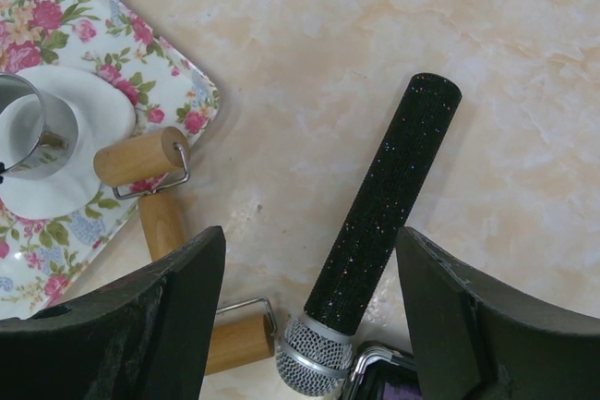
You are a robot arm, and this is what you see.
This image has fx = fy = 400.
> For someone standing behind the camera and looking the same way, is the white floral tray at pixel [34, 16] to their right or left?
left
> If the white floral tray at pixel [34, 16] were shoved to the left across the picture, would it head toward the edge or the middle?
the edge
